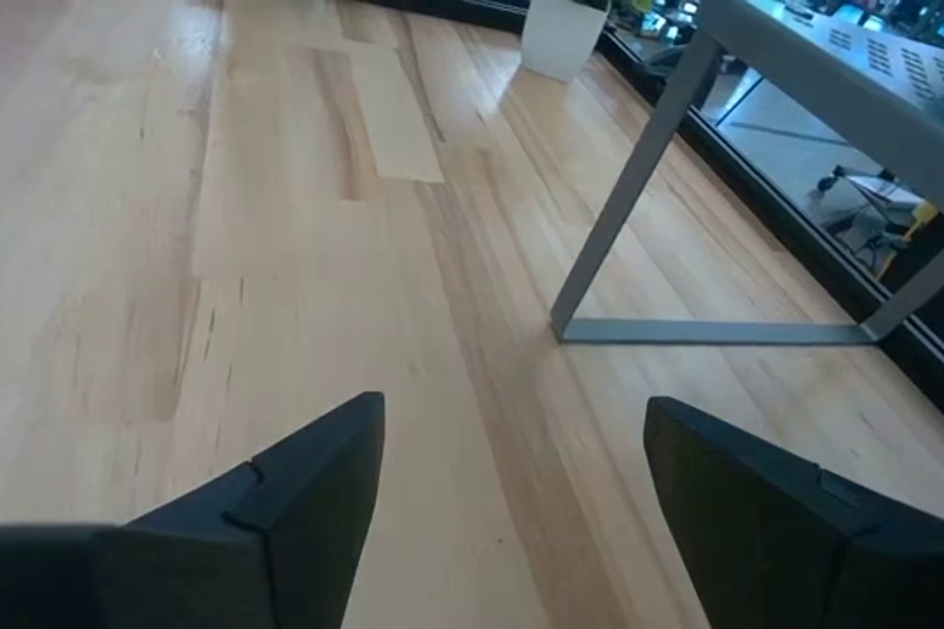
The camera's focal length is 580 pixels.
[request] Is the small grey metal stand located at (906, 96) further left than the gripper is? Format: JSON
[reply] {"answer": false}
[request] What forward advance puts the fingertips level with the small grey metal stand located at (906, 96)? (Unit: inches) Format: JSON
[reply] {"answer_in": 1.6}
